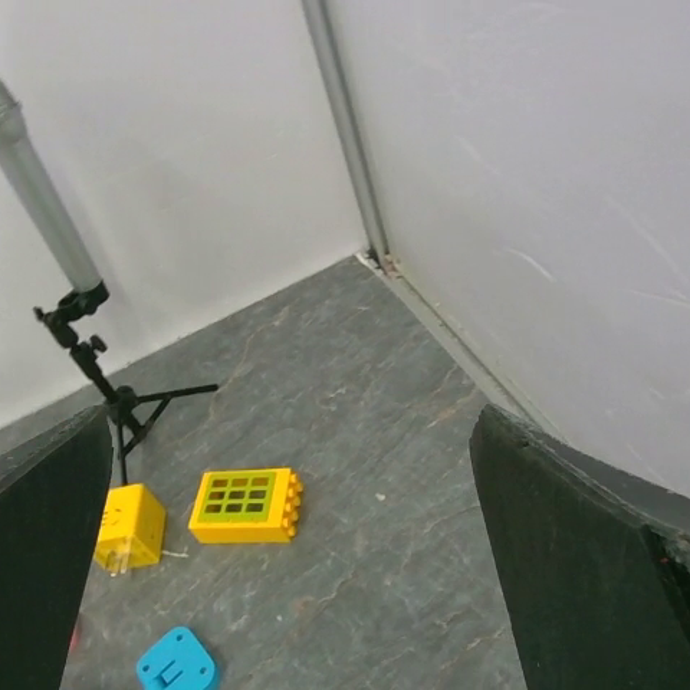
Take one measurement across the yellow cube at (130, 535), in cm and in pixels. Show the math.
Real span ≈ 8.4 cm
Opposite edges: (125, 569), (138, 483)
Span in pixels = √((138 − 125)² + (569 − 483)²) = 87 px
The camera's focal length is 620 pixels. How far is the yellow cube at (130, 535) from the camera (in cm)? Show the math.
Depth = focal length × real span ÷ span in pixels = 620 × 8.4 ÷ 87 = 59.9 cm
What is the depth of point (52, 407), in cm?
85.5
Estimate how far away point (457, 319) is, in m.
0.736
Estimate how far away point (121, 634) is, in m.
0.578
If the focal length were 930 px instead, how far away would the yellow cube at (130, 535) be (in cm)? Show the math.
Depth = focal length × real span ÷ span in pixels = 930 × 8.4 ÷ 87 = 89.8 cm
